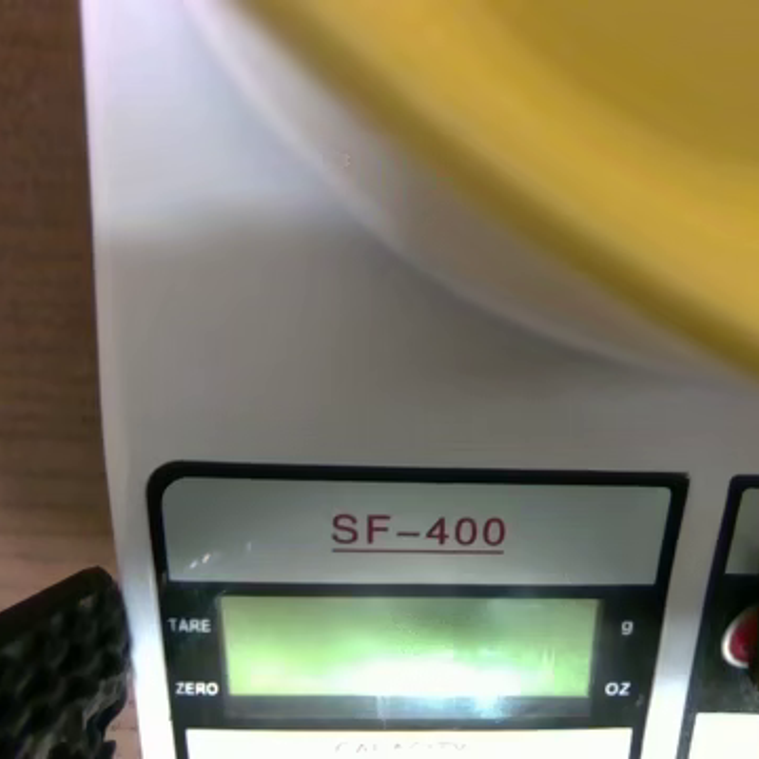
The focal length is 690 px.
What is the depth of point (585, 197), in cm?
7.8
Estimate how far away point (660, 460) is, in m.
0.09
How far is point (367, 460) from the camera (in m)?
0.08
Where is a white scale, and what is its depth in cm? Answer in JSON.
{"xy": [426, 494], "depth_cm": 8.6}
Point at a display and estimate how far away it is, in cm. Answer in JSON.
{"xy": [492, 650], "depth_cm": 9.4}
